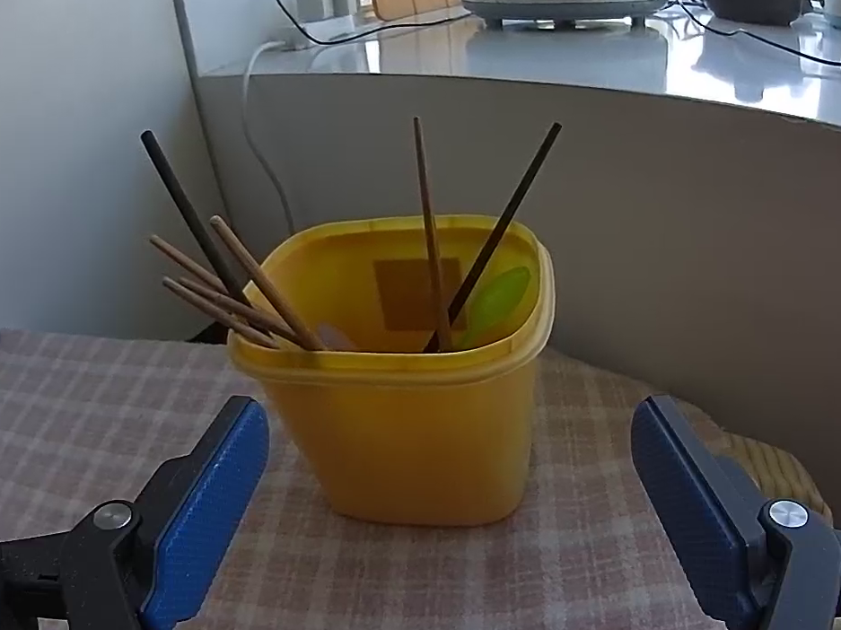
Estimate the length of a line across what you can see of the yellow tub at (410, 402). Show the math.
Real size ≈ 12.7 cm
Opposite edges: (231, 359), (535, 379)
Apparent size = √((535 - 231)² + (379 - 359)²) = 305 px
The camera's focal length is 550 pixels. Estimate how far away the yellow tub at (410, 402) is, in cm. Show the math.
Distance from the camera = focal length × real size / apparent size = 550 × 12.7 / 305 = 22.9 cm
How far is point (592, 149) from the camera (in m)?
0.35
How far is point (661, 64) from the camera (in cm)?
39.2
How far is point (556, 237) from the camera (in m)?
0.40
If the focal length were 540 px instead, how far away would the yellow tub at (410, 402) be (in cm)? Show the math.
Distance from the camera = focal length × real size / apparent size = 540 × 12.7 / 305 = 22.5 cm
